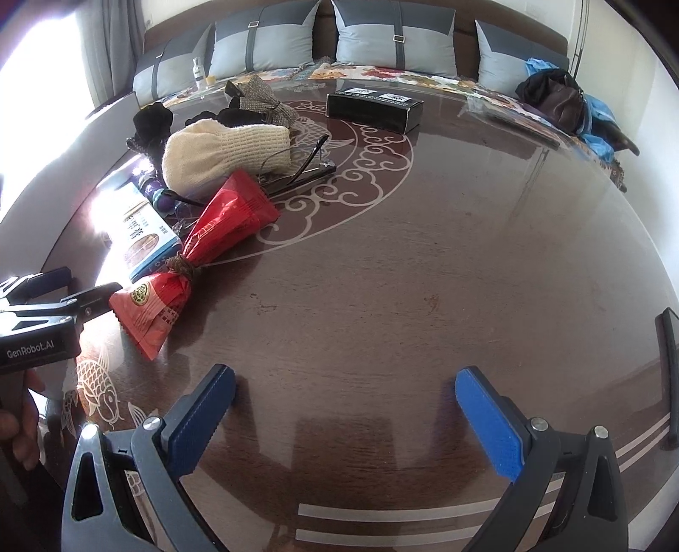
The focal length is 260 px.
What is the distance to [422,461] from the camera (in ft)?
0.302

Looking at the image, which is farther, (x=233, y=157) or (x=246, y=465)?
(x=233, y=157)

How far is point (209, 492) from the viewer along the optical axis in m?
0.080

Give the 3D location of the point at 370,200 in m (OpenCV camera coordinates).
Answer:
(0.019, -0.064, 0.178)

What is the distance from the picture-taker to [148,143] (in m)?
0.166

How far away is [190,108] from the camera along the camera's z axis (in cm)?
36.9

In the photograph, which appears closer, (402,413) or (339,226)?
(402,413)

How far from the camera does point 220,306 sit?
0.434 feet

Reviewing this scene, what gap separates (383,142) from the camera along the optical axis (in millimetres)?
232

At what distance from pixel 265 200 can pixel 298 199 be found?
2.9 cm

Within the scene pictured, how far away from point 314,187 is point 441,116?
0.257m

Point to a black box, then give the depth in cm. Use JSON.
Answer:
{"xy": [374, 106], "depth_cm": 23.3}

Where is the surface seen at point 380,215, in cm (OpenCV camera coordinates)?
(2.4, -5.0, 16.9)

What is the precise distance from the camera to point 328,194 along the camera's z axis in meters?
0.182

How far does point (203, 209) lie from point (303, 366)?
0.485 feet

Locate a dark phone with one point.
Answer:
(668,374)

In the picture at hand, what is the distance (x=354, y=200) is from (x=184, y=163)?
13.1cm

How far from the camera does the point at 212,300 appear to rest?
134 millimetres

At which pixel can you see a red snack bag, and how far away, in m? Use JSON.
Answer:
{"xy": [195, 259], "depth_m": 0.124}

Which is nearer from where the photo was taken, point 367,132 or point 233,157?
point 233,157
